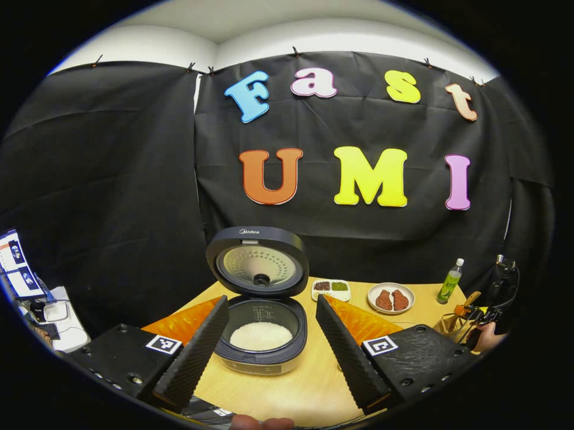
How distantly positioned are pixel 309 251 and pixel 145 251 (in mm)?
802

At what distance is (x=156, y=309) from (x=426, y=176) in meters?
1.53

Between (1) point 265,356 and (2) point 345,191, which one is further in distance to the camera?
(2) point 345,191

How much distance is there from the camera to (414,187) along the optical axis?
2.287 feet

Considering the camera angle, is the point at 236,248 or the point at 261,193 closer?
the point at 236,248

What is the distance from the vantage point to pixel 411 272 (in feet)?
2.48

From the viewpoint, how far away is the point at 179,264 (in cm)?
88.1

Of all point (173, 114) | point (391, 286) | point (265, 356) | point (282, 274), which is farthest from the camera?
point (173, 114)

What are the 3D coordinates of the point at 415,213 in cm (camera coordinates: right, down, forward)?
(57.4, -1.0, 71.1)

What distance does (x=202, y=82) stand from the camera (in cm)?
84.0

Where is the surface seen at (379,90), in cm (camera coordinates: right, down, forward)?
(43.2, -64.7, 61.6)

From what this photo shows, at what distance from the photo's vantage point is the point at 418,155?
0.66m

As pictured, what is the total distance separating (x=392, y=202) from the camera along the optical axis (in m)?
0.74

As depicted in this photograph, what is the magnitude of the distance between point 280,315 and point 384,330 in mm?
423

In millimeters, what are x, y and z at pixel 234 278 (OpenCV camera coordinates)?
(-126, 173, 427)

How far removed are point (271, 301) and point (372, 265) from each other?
1.914ft

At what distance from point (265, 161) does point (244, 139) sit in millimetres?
181

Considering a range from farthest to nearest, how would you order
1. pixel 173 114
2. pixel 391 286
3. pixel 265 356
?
pixel 173 114
pixel 391 286
pixel 265 356

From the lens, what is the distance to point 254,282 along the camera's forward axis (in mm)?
426

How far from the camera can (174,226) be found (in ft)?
2.80

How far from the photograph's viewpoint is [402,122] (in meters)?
0.64

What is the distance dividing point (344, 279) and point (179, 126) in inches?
48.97

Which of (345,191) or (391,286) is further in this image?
(345,191)
